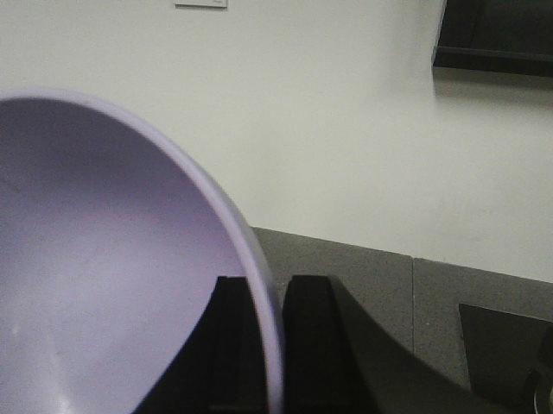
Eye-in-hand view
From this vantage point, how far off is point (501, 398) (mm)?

About 459 millimeters

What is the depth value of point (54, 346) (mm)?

About 168 millimeters

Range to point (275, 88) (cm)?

About 66.4 centimeters

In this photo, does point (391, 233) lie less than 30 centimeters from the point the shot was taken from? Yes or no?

No

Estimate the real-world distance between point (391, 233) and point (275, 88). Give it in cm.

About 30.0 centimeters

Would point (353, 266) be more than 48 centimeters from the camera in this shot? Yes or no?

Yes

